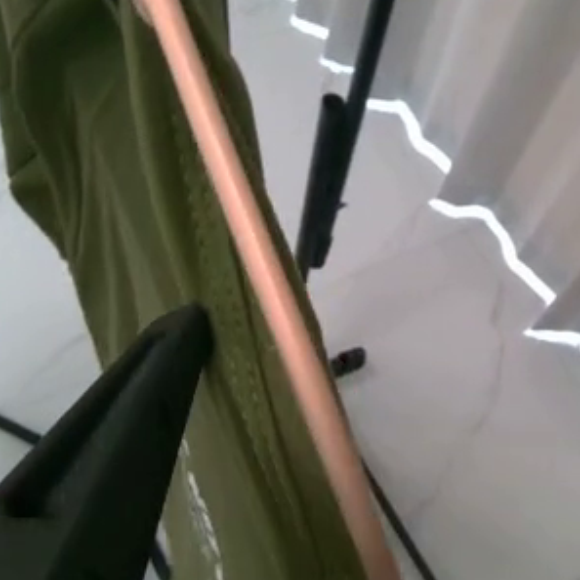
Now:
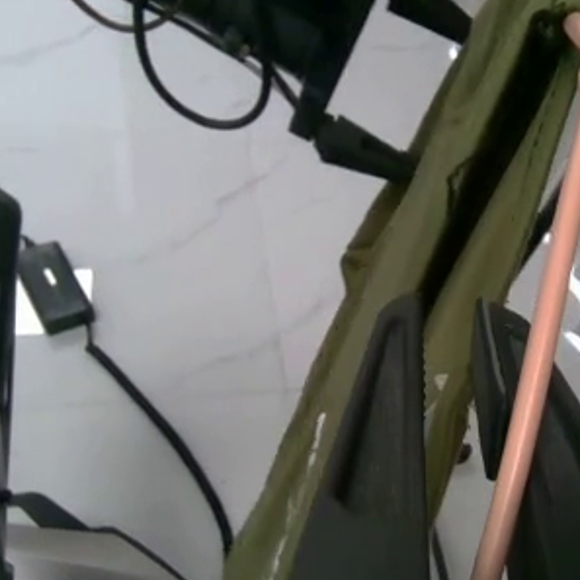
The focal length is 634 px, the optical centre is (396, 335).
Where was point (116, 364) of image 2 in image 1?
out of view
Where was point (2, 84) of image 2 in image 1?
out of view
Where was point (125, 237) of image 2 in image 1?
out of view
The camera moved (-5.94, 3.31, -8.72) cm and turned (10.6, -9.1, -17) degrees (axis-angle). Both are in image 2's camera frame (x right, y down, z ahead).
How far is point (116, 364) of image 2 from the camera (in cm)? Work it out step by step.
In image 1: out of view, so can't triangulate
Estimated depth ~ 125.9 cm
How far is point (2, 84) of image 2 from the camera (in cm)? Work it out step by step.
In image 1: out of view, so can't triangulate
Estimated depth ~ 158.6 cm
